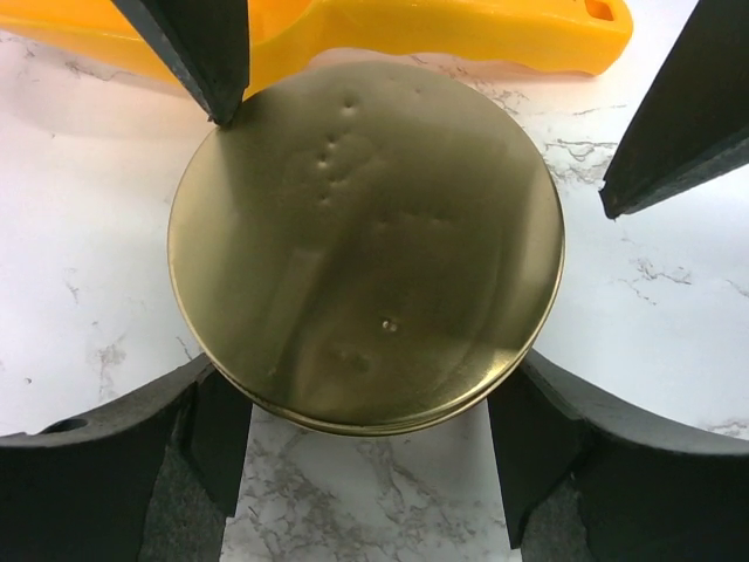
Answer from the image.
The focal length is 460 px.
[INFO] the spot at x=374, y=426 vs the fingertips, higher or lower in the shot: lower
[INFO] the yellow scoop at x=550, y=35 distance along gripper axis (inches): 3.6
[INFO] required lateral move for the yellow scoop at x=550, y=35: right
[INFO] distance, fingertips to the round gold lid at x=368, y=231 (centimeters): 6.3
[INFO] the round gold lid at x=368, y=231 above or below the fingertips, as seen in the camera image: above
